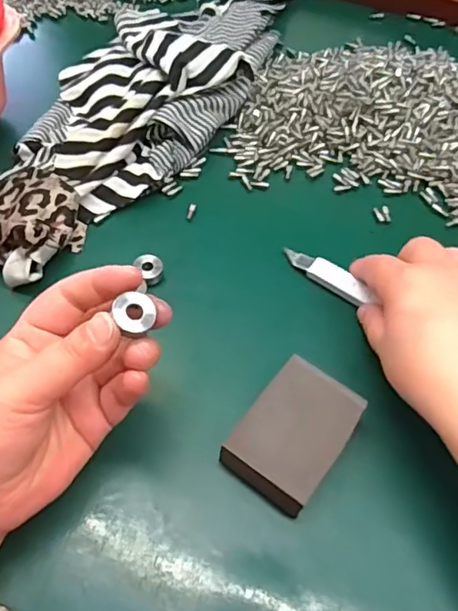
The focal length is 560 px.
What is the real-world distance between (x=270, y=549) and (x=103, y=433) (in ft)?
0.337

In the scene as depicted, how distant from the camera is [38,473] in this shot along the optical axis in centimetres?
25.6

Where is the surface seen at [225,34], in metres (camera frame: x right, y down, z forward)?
(-0.003, -0.243, 0.496)

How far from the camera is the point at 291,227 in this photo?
40.9 cm

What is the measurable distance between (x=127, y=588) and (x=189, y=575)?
30 mm

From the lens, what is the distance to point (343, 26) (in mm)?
576

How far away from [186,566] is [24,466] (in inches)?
3.76

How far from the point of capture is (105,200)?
0.403 metres

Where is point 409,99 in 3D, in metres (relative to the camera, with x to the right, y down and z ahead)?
(0.148, -0.170, 0.465)

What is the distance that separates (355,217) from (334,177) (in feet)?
0.134

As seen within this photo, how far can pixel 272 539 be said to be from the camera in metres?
0.292

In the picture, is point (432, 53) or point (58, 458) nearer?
point (58, 458)

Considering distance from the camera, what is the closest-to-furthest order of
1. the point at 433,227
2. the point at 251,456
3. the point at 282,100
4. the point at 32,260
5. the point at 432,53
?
1. the point at 251,456
2. the point at 32,260
3. the point at 433,227
4. the point at 282,100
5. the point at 432,53

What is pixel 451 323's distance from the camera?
27.3cm

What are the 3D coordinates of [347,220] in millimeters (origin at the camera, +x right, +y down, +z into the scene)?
(87, -63, 416)

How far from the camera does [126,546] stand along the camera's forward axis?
0.286m

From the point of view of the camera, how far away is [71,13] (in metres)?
0.549

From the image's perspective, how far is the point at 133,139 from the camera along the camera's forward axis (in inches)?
16.38

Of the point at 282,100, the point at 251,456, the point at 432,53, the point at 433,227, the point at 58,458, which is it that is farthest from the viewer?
the point at 432,53

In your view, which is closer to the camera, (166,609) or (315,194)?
(166,609)

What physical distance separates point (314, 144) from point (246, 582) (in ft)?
1.052

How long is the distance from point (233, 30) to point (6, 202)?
0.269 m

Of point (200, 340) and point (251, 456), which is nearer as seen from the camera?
point (251, 456)
